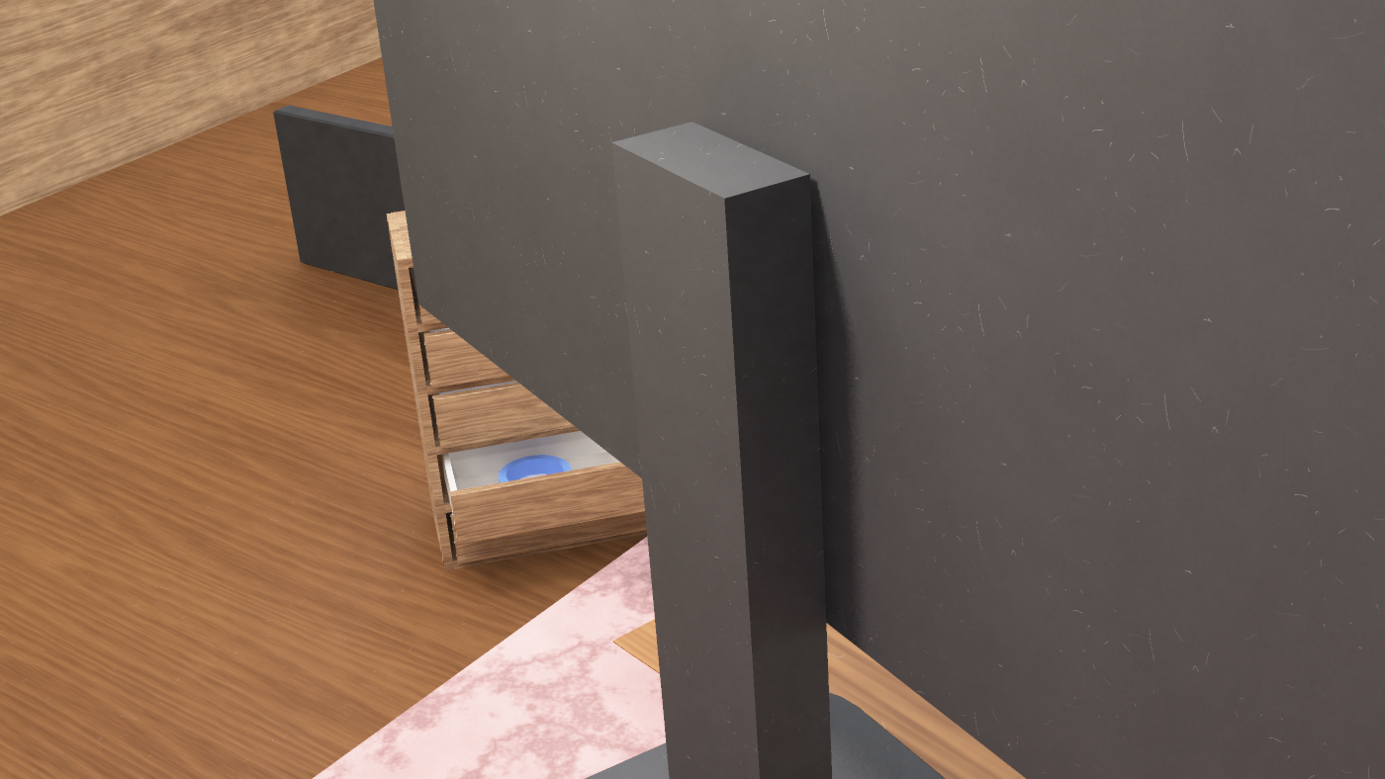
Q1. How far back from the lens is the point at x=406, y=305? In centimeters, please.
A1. 216.0 centimeters

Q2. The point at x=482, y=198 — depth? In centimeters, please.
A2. 61.6 centimeters

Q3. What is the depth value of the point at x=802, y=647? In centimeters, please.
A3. 48.4 centimeters

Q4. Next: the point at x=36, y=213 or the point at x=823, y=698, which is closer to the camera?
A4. the point at x=823, y=698

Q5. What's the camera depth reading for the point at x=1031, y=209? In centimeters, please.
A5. 36.0 centimeters

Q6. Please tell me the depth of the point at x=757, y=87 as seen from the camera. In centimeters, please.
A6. 43.8 centimeters

